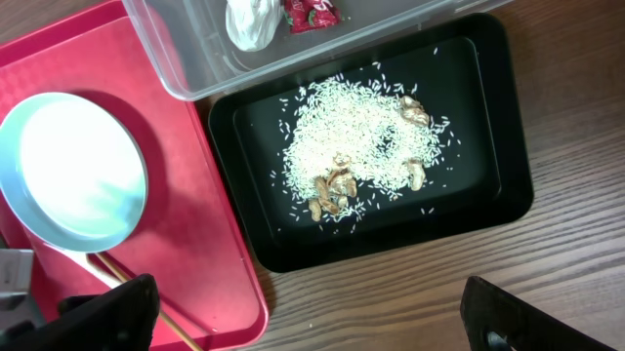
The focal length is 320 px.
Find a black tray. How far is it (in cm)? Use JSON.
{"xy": [463, 76], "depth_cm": 30.0}
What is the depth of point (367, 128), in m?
0.319
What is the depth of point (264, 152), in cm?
33.9
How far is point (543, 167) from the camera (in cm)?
31.0
